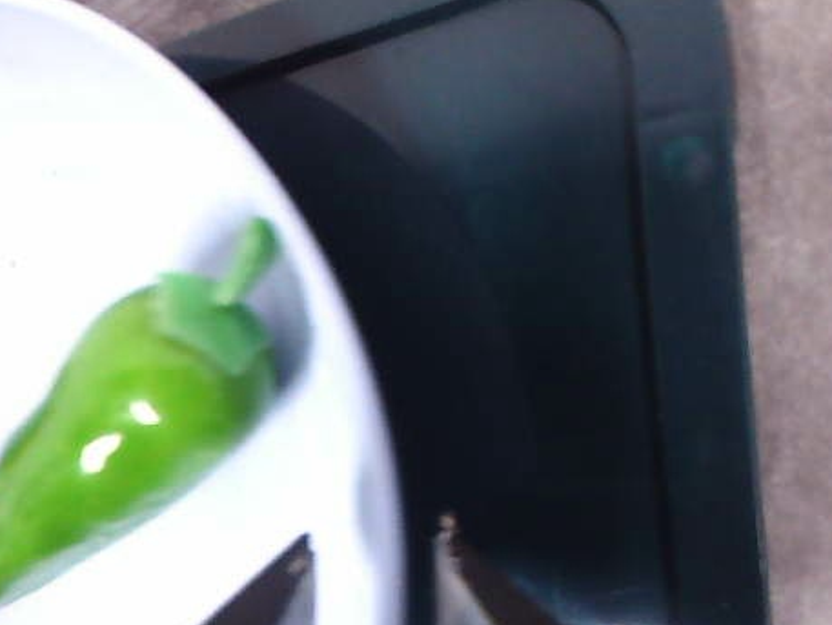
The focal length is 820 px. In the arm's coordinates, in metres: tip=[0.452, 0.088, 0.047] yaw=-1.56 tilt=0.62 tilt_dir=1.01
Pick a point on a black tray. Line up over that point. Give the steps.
Black tray: pixel (497, 139)
Spot straight below the gripper: (383, 593)
Gap right in the picture ≈ 0.011 m
Gap up in the picture ≈ 0.070 m
Picture right, in the arm's axes = (cos(yaw), sin(yaw)) = (cos(-1.56), sin(-1.56)) = (0.011, -1.000)
Picture up, in the arm's axes = (-sin(yaw), cos(yaw)) = (1.000, 0.011)
Move = gap right × picture right + gap up × picture up = 0.011 × (0.011, -1.000) + 0.070 × (1.000, 0.011) = (0.070, -0.010) m
New position = tip + move = (0.452, 0.088) + (0.070, -0.010) = (0.522, 0.078) m
Length of the move = √(0.070² + (-0.010)²) = 0.071 m
Lined up before the move (within 0.02 m)? 0.071 ≥ 0.02, so no
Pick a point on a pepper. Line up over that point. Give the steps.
Pepper: pixel (166, 381)
Spot straight below the gripper: (383, 593)
Gap right in the picture ≈ -0.030 m
Gap up in the picture ≈ 0.031 m
Picture right, in the arm's axes = (cos(yaw), sin(yaw)) = (cos(-1.56), sin(-1.56)) = (0.011, -1.000)
Picture up, in the arm's axes = (-sin(yaw), cos(yaw)) = (1.000, 0.011)
Move = gap right × picture right + gap up × picture up = -0.030 × (0.011, -1.000) + 0.031 × (1.000, 0.011) = (0.031, 0.030) m
New position = tip + move = (0.452, 0.088) + (0.031, 0.030) = (0.483, 0.118) m
Length of the move = √(0.031² + 0.030²) = 0.043 m
Lined up before the move (within 0.02 m)? 0.043 ≥ 0.02, so no
